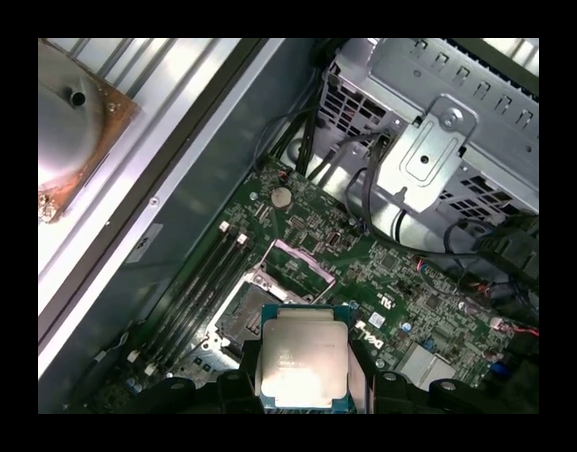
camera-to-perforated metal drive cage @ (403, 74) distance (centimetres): 23.1
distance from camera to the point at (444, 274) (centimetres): 30.6
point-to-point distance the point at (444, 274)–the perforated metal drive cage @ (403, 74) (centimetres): 19.0
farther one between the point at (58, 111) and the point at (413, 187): point at (58, 111)
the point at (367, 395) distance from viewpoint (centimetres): 11.2
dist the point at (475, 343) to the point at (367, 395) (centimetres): 25.1
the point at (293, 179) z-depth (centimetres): 31.0
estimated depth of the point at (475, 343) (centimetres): 30.1
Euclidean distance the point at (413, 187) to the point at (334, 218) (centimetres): 9.5
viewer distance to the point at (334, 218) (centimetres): 30.8
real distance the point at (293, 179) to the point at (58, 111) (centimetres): 22.2
